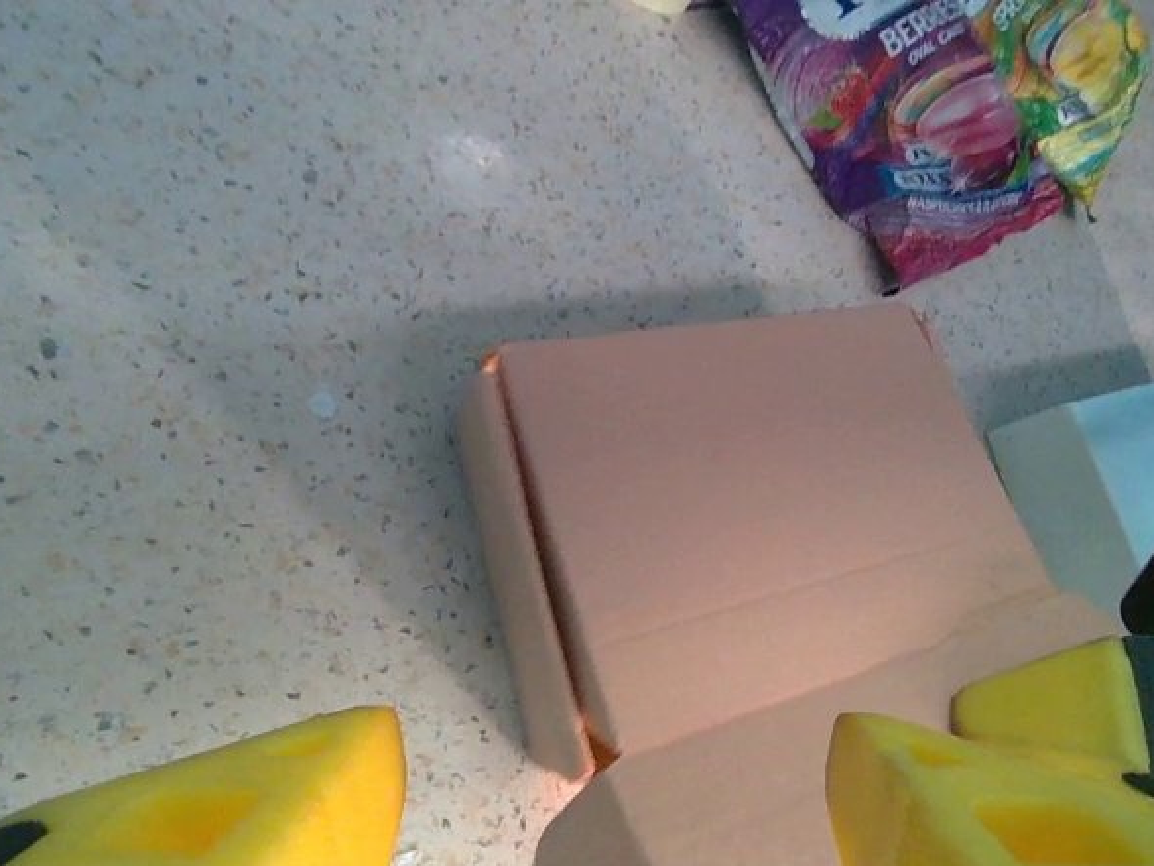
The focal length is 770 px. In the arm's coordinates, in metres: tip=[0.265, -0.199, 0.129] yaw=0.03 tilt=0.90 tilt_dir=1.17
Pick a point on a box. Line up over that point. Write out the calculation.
Box: at (743, 494)
Going straight down, the gripper lands at: (396, 738)
Offset right in the picture ≈ 0.070 m
Offset up in the picture ≈ 0.059 m
Picture right, in the arm's axes = (cos(yaw), sin(yaw)) = (cos(0.03), sin(0.03)) = (1.000, 0.030)
Picture up, in the arm's axes = (-sin(yaw), cos(yaw)) = (-0.030, 1.000)
Move = offset right * picture right + offset up * picture up = 0.070 * (1.000, 0.030) + 0.059 * (-0.030, 1.000) = (0.068, 0.061) m
New position = tip + move = (0.265, -0.199) + (0.068, 0.061) = (0.333, -0.138) m
Distance to move = sqrt(0.068^2 + 0.061^2) = 0.091 m
Lined up before moving (within 0.02 m)? 0.091 >= 0.02, so no
